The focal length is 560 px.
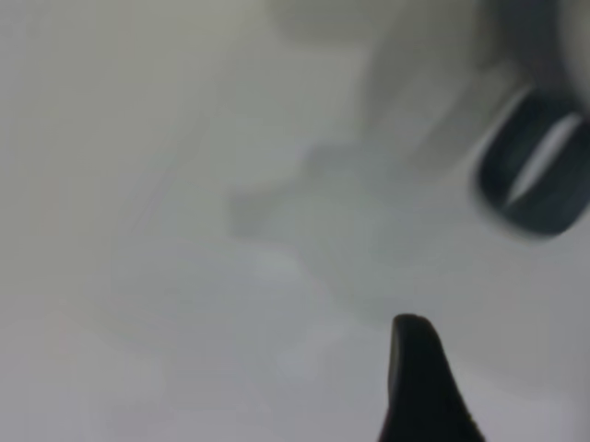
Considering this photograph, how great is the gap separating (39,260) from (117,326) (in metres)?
0.051

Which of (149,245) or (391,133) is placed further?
(149,245)

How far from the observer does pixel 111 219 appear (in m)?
0.269

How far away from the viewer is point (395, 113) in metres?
0.229

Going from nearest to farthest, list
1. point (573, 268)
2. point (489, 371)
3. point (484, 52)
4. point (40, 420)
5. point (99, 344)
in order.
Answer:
point (484, 52), point (573, 268), point (489, 371), point (99, 344), point (40, 420)

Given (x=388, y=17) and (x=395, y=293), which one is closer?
(x=388, y=17)

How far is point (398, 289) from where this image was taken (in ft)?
0.845

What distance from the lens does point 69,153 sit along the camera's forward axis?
260 millimetres

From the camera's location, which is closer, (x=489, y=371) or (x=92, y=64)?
(x=92, y=64)

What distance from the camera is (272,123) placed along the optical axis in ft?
0.783

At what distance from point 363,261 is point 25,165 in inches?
6.43

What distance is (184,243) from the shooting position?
0.267 m

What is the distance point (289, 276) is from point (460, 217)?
0.082 metres

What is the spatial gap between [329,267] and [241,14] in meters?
0.115

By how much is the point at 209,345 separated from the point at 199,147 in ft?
0.337

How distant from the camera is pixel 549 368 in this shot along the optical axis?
260 millimetres

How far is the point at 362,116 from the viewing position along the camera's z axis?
23.1cm

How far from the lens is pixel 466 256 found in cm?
24.6

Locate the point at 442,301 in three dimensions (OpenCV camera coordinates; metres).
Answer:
(0.064, 0.034, 0.256)

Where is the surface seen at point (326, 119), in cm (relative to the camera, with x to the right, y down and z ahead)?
(1.1, -4.5, 23.4)

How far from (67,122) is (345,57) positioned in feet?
0.417

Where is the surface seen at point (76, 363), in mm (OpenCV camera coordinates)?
(-120, 73, 305)

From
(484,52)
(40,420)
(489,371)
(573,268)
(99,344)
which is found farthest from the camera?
(40,420)
